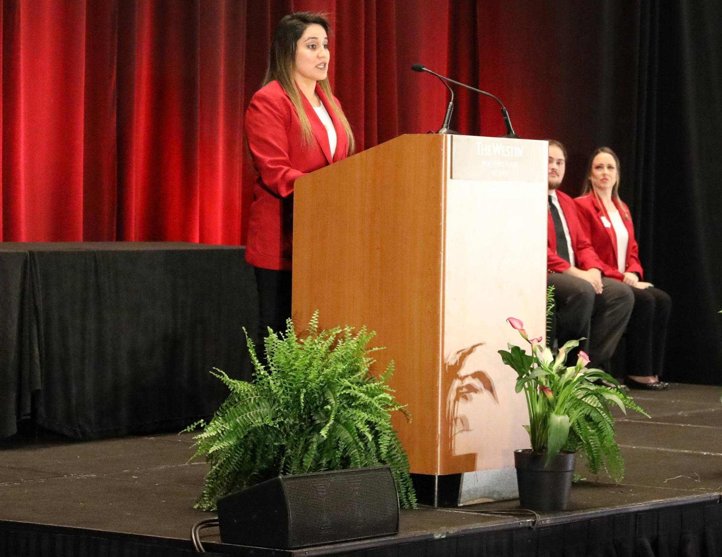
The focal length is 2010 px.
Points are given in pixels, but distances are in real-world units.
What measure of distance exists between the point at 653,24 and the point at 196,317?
5.23 m

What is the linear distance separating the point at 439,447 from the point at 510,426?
0.99 feet

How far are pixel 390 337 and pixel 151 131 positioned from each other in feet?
15.9

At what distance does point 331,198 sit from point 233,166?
497cm

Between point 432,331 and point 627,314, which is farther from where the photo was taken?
point 627,314

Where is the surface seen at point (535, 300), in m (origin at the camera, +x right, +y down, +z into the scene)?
(0.42, 0.05, 4.87)

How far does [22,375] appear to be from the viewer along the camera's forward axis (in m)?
6.66

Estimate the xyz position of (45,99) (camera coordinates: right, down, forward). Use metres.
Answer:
(-1.35, -0.77, 8.62)

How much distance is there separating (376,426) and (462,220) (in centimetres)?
51

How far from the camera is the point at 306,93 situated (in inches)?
241

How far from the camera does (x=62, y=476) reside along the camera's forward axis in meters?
5.60

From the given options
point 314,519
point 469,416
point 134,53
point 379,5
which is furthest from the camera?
point 379,5

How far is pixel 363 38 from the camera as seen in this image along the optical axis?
11.3 meters

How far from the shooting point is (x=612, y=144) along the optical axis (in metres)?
11.9

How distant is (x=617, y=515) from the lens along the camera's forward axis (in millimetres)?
4703

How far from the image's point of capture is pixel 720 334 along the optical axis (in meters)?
11.5

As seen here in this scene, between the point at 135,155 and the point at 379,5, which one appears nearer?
the point at 135,155

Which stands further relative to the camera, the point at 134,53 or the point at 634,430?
the point at 134,53

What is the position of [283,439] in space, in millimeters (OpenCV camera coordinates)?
(-177, 366, 4559)

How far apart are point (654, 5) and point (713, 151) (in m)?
0.97

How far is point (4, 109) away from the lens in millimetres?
8383

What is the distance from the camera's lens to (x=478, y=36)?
42.2 feet

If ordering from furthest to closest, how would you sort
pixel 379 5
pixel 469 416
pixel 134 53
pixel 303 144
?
pixel 379 5
pixel 134 53
pixel 303 144
pixel 469 416
